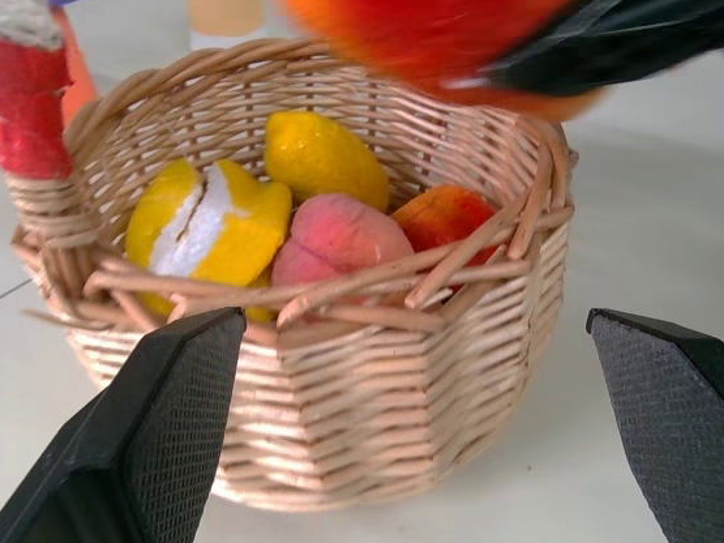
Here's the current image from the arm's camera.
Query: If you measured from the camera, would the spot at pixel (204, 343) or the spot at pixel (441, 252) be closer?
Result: the spot at pixel (204, 343)
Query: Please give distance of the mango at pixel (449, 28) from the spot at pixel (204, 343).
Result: 8.2 cm
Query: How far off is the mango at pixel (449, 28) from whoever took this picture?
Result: 11.0 cm
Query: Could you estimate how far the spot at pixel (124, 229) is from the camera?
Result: 21.9 cm
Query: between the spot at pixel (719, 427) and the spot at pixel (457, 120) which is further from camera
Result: the spot at pixel (457, 120)
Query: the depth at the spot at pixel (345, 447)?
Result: 15.7 cm
